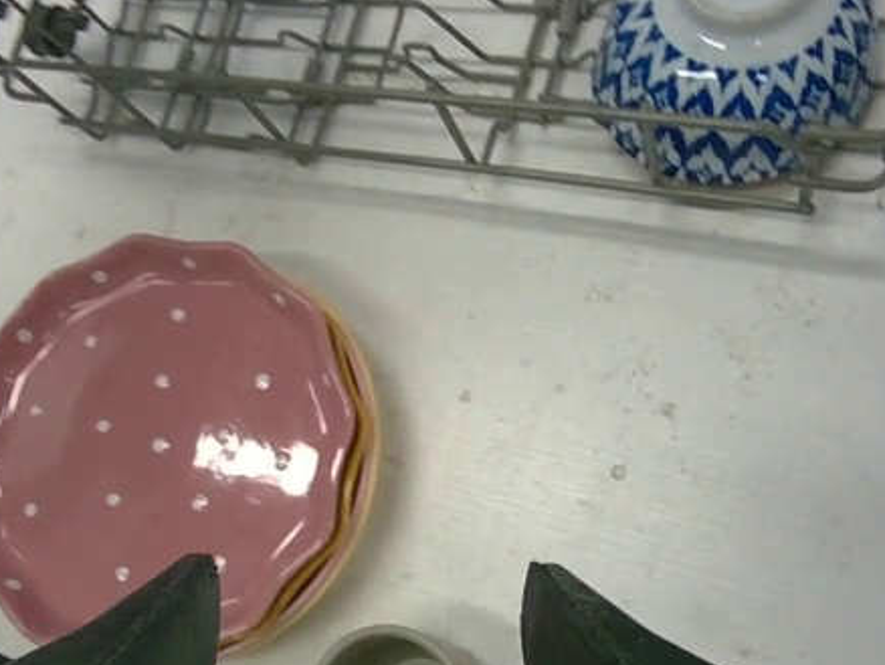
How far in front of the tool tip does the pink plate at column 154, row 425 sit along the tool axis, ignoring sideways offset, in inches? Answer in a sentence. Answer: In the gripper's forward direction, the gap from the tips to the pink plate at column 154, row 425 measures 7.6 in.
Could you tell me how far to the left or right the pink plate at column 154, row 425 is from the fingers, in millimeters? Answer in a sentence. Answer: The left/right gap between the gripper fingers and the pink plate at column 154, row 425 measures 103 mm to the left.
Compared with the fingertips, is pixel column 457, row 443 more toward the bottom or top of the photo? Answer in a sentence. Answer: Pixel column 457, row 443 is closer to the top edge than the fingertips.
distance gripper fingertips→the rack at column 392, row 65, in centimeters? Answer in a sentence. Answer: Measured at the fingertips, my distance to the rack at column 392, row 65 is 37.7 cm.
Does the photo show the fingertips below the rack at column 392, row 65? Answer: Yes.
